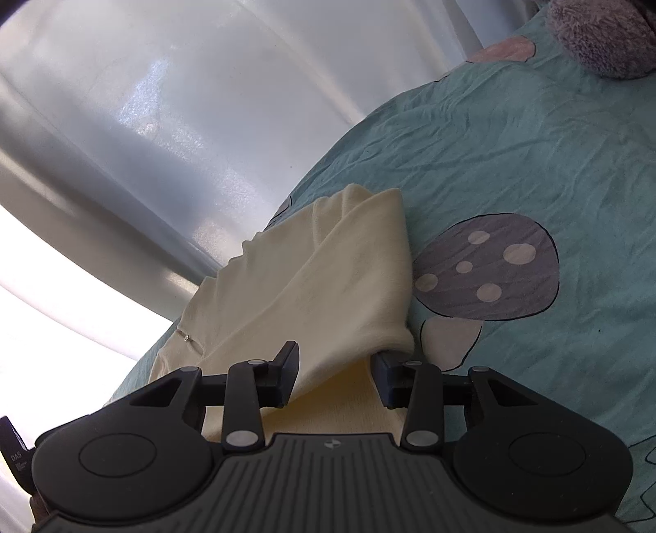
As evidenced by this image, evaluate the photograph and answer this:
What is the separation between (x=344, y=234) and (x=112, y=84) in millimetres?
406

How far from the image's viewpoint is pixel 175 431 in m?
0.054

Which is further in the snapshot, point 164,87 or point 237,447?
point 164,87

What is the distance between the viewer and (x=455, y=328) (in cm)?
15.4

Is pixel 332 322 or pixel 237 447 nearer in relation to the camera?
pixel 237 447

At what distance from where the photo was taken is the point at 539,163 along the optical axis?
152 millimetres

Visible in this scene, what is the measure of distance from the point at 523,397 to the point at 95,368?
2.664 feet

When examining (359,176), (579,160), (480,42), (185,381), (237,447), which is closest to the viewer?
(237,447)

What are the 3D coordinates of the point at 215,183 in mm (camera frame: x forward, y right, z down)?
(436, -178, -147)

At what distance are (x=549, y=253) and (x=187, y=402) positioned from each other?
17.2cm

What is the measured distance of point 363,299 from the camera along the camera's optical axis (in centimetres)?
16.2

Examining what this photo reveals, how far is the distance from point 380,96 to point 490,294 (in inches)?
15.09

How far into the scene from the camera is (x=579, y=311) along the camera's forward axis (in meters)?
0.108

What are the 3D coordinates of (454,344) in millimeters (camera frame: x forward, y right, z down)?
(149, 65, 34)

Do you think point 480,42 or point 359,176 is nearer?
point 359,176

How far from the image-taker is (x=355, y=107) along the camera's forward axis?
412 millimetres

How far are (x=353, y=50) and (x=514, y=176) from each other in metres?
0.326

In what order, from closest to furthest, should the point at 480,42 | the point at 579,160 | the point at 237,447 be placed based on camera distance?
the point at 237,447 → the point at 579,160 → the point at 480,42

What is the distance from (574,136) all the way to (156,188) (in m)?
0.507

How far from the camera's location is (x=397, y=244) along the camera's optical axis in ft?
0.613

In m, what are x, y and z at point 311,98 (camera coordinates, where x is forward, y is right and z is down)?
(0.390, -0.027, -0.261)

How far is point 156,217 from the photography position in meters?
0.435

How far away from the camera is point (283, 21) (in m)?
0.301
